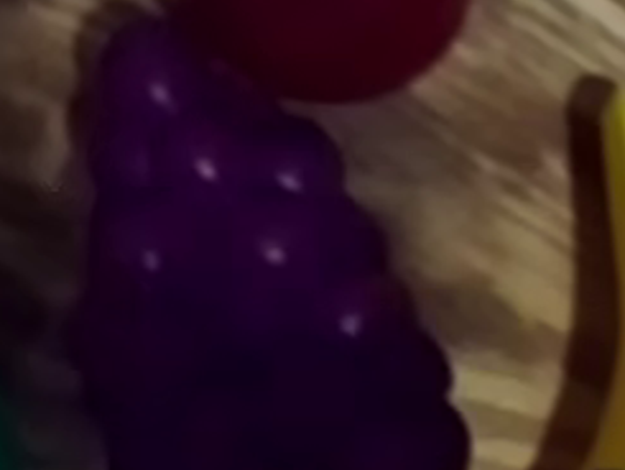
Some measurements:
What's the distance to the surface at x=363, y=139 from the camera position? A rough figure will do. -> 205 millimeters
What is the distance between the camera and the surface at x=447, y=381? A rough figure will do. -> 174 millimeters
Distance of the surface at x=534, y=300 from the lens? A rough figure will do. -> 218 millimeters
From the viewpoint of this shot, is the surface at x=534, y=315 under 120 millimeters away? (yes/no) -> no
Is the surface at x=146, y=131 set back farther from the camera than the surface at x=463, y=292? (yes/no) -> no
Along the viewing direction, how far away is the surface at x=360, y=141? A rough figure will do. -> 205 millimeters
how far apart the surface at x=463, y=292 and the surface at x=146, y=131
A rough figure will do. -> 86 millimeters
